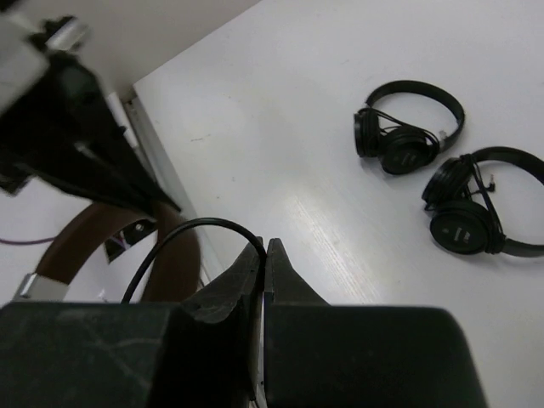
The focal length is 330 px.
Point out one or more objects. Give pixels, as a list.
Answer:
- thin black cable [204, 222]

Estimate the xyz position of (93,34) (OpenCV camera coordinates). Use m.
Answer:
(-0.367, -0.330, 0.651)

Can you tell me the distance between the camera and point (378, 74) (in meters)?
0.580

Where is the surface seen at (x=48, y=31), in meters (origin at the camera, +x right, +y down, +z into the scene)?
(-0.103, -0.076, 0.148)

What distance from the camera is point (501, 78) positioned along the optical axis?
513 millimetres

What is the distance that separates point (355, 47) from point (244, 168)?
315 mm

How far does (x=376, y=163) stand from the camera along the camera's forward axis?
0.508m

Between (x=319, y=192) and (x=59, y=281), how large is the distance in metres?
0.352

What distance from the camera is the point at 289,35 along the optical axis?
2.252ft

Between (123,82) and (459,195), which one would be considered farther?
(123,82)

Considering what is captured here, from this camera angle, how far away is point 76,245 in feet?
0.862

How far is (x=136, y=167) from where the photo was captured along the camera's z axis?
199mm

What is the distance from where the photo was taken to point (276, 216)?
51.5 centimetres

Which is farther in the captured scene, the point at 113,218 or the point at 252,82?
the point at 252,82

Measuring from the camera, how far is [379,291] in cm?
42.9

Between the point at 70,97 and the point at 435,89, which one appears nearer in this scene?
the point at 70,97

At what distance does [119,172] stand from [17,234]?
625 mm
